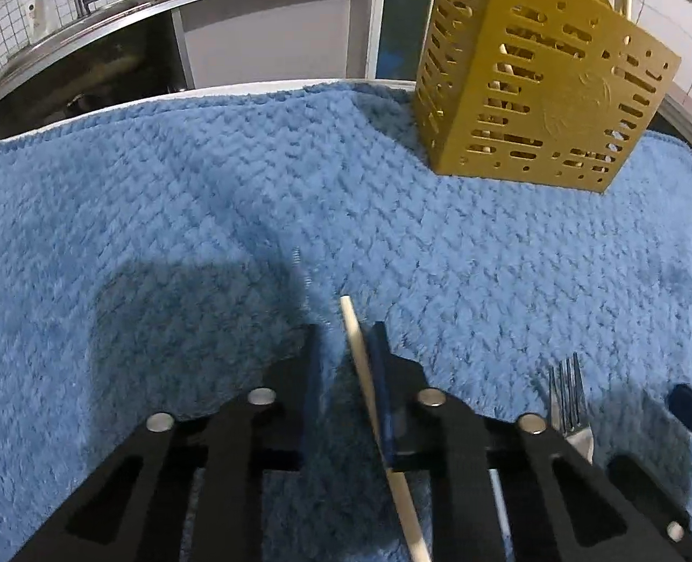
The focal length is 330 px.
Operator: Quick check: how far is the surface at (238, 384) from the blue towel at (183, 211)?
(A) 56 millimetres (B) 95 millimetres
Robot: B
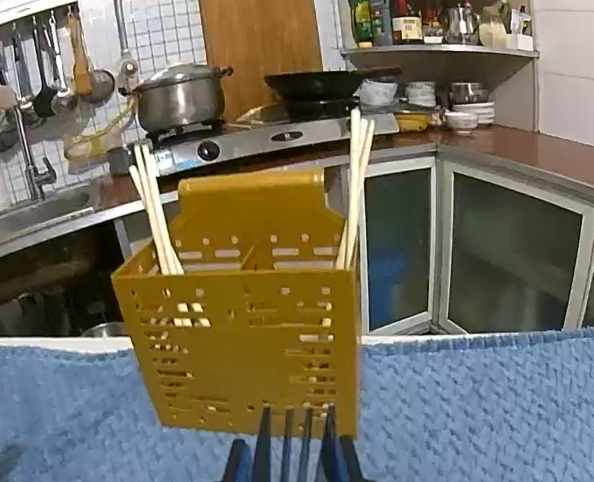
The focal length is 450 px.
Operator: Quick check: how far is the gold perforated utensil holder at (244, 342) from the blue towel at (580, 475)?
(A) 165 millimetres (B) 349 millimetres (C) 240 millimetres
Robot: C
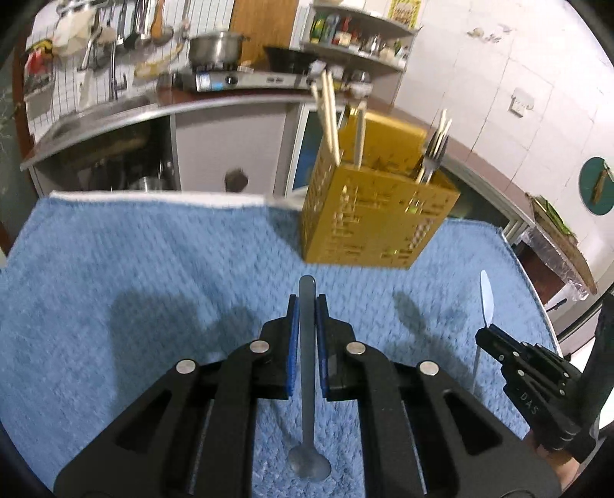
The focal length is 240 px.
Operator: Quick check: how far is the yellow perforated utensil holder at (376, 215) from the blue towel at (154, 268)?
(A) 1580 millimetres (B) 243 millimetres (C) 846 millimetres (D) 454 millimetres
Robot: B
